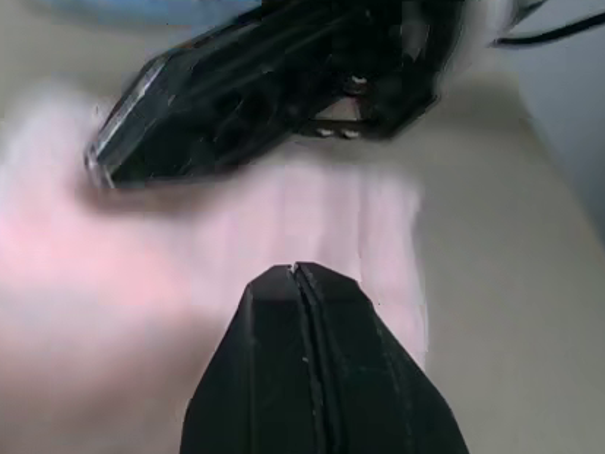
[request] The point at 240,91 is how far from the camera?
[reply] The estimated depth of the point at 240,91 from the camera is 12.4 centimetres.
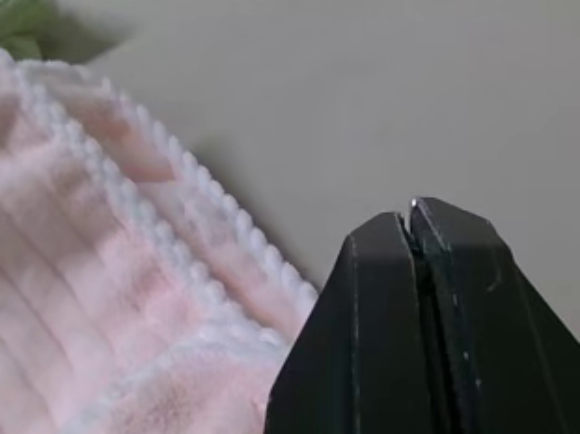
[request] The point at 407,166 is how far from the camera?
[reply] The estimated depth of the point at 407,166 from the camera is 25.0 centimetres.
